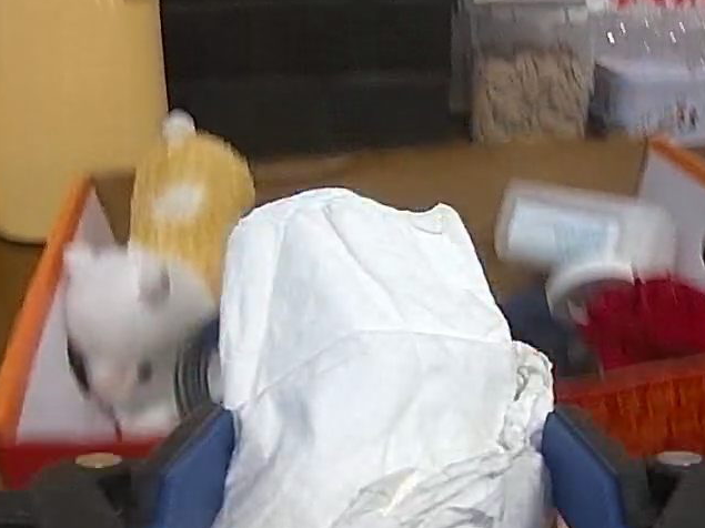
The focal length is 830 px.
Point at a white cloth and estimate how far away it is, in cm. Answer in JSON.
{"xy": [388, 473], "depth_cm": 13.4}
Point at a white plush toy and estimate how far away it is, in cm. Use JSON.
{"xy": [141, 297], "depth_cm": 30.1}
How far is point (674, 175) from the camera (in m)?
0.447
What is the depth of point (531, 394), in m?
0.146
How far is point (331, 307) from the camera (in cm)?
15.3
